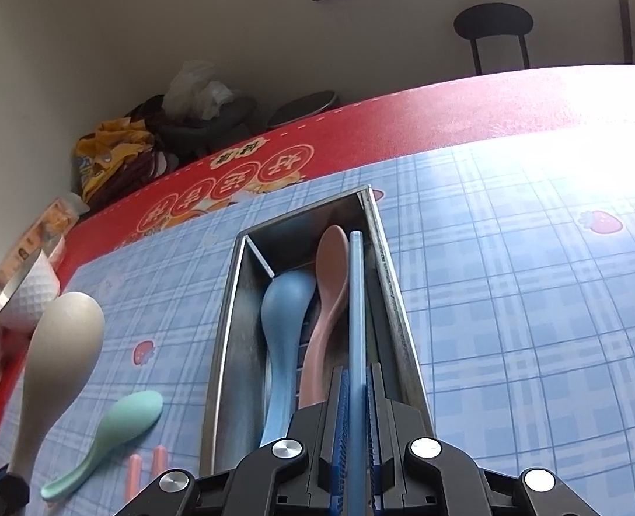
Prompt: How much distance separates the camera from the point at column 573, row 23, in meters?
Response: 0.778 m

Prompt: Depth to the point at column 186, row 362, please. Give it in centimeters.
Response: 23.9 cm

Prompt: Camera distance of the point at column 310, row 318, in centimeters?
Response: 21.2 cm

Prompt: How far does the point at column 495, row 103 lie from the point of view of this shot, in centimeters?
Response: 34.6 cm

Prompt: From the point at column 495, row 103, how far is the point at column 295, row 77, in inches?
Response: 37.1 in

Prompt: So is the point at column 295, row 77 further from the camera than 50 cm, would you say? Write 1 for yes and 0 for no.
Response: 1

